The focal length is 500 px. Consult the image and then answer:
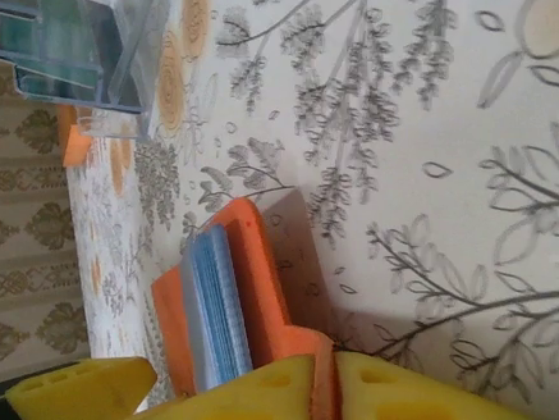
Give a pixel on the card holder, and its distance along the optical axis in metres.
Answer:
(259,259), 0.116 metres

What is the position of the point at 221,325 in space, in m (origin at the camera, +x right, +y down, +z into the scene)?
(-0.013, 0.027, 0.121)

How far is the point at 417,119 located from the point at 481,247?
2.4cm

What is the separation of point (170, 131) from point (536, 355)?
17.7 centimetres

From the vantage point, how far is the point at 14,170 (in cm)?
72.2

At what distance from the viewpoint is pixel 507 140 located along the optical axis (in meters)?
0.066

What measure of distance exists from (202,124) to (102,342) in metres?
0.399

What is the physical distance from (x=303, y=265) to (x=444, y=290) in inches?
1.85

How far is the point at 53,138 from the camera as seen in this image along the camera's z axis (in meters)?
0.752

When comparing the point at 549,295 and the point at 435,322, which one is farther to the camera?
the point at 435,322

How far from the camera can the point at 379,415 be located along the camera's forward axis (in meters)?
0.069

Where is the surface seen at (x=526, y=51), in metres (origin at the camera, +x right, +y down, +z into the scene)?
(0.032, -0.021, 0.062)

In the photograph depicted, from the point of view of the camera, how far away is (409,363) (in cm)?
9.1

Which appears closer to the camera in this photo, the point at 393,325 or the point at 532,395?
the point at 532,395

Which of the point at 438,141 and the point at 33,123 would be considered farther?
the point at 33,123

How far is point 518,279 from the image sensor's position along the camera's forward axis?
0.067 meters

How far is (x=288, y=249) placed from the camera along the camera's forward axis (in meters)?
0.129

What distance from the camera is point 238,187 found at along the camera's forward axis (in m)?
0.155
